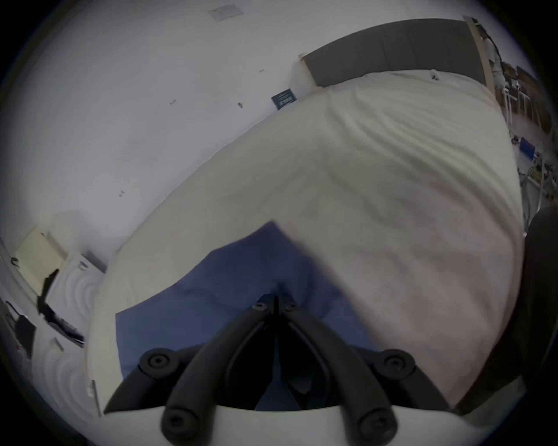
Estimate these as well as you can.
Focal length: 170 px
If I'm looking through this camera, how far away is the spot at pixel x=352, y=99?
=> 38.0 cm
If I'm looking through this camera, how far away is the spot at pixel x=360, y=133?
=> 23.7 cm
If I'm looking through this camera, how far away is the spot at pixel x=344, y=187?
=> 18.6 cm
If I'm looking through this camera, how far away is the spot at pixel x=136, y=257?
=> 39.3 cm
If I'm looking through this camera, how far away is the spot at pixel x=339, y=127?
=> 28.7 cm
